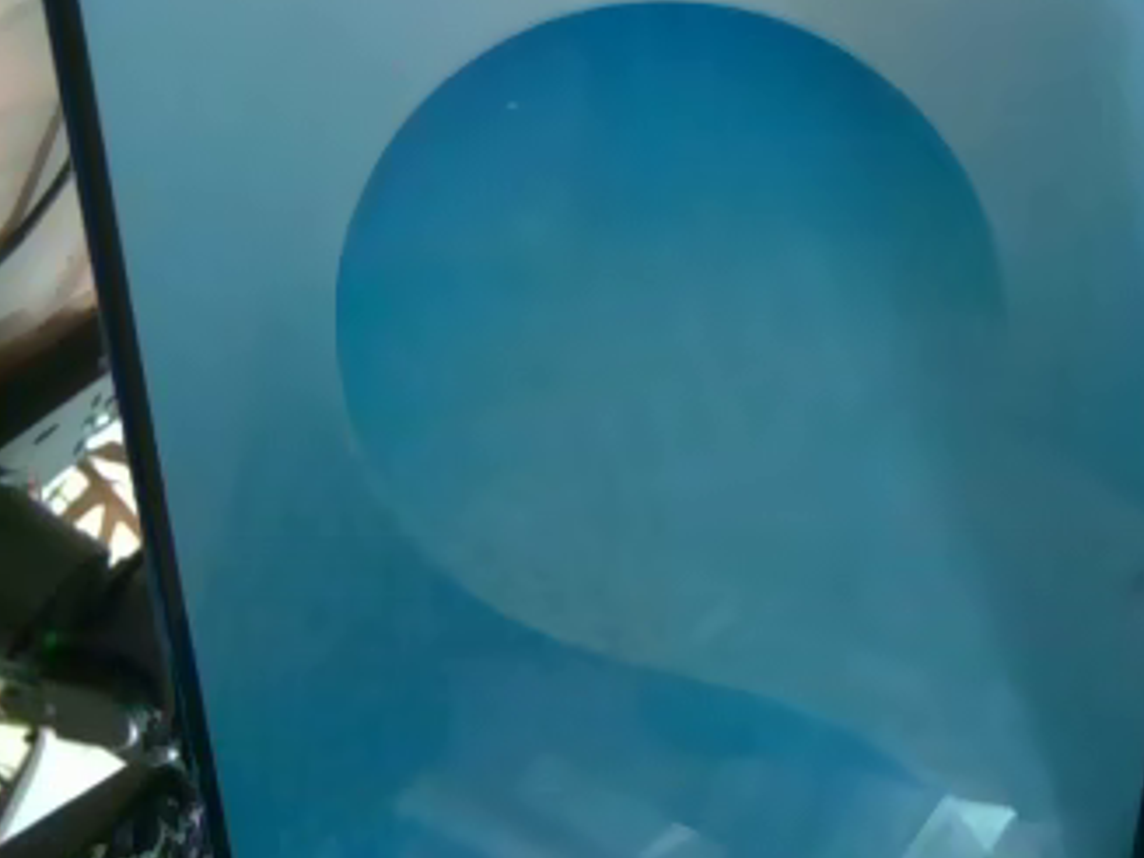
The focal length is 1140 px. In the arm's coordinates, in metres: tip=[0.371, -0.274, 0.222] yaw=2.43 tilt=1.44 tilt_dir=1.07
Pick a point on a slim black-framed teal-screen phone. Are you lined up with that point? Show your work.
Slim black-framed teal-screen phone: at (683, 124)
Where the gripper would land if lowered straight down: (668, 814)
Gap right in the picture ≈ 0.048 m
Gap up in the picture ≈ 0.011 m
Picture right, in the arm's axes = (cos(yaw), sin(yaw)) = (cos(2.43), sin(2.43)) = (-0.757, 0.653)
Picture up, in the arm's axes = (-sin(yaw), cos(yaw)) = (-0.653, -0.757)
Move = gap right × picture right + gap up × picture up = 0.048 × (-0.757, 0.653) + 0.011 × (-0.653, -0.757) = (-0.044, 0.023) m
New position = tip + move = (0.371, -0.274) + (-0.044, 0.023) = (0.327, -0.251) m
Length of the move = √((-0.044)² + 0.023²) = 0.050 m
Lined up (within 0.02 m)? 0.050 ≥ 0.02, so no
